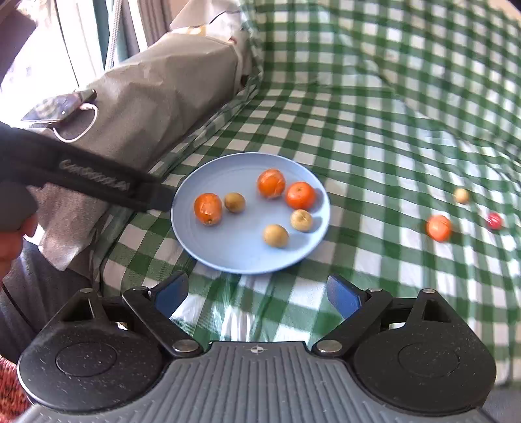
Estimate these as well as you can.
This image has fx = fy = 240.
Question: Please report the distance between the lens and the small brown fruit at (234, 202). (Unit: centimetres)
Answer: around 30.0 centimetres

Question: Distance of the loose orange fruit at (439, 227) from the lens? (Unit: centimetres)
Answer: around 26.3 centimetres

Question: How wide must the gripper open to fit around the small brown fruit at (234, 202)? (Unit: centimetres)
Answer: around 2.6 centimetres

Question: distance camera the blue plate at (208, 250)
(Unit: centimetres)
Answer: around 27.3 centimetres

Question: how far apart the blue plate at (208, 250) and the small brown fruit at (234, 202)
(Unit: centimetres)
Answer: around 6.9 centimetres

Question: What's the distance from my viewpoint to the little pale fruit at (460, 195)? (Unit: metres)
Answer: around 0.304 metres

